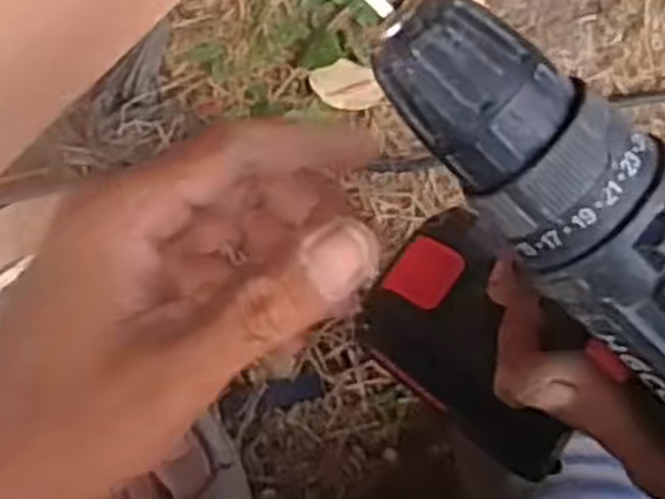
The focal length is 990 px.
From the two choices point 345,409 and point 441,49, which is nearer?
point 441,49

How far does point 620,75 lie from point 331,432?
26.9 centimetres

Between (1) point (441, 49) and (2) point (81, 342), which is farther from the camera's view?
(2) point (81, 342)

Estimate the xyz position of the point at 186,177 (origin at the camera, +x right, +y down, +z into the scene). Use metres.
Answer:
(-0.043, -0.022, 0.289)

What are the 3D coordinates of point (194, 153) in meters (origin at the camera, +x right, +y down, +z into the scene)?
(-0.041, -0.029, 0.292)

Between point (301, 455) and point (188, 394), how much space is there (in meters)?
0.36

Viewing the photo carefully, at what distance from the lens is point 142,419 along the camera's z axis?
266 mm

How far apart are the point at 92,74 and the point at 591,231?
33.5 centimetres

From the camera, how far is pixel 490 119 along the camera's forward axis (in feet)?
0.80

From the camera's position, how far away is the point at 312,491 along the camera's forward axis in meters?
0.61

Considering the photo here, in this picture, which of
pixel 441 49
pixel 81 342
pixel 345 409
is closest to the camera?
pixel 441 49

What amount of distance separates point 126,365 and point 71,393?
0.059ft

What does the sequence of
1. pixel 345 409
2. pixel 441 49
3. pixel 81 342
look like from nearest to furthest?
pixel 441 49 < pixel 81 342 < pixel 345 409

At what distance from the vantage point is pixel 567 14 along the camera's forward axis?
0.55 meters

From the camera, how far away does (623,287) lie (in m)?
0.25

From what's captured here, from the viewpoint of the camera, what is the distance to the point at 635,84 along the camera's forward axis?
56.0 cm

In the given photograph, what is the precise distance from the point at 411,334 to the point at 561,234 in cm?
17.9

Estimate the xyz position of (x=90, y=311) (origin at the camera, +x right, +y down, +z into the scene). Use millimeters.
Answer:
(-66, 16, 269)

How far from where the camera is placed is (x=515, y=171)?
0.805ft

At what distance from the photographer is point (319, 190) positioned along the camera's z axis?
32.9 centimetres

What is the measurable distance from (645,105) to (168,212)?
0.37 meters

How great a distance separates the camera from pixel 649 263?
0.812 feet
